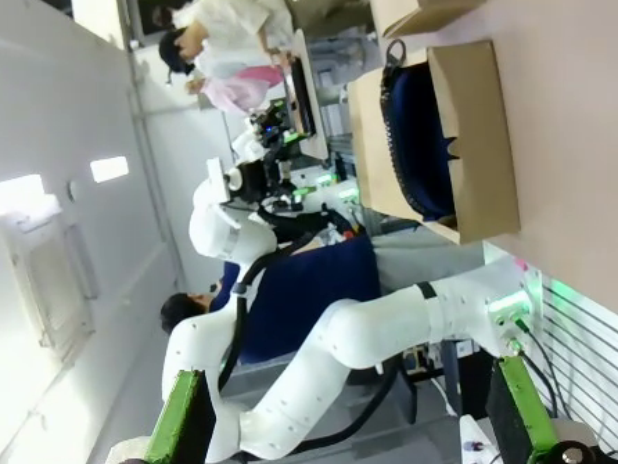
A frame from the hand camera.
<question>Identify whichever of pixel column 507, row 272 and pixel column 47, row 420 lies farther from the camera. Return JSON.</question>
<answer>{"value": "pixel column 47, row 420"}</answer>
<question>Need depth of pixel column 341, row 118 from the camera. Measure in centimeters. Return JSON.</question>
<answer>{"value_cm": 336}</answer>
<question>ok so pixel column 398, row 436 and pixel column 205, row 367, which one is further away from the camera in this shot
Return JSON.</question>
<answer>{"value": "pixel column 398, row 436"}</answer>
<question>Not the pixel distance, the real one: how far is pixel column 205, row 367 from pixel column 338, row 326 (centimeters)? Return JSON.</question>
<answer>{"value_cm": 29}</answer>
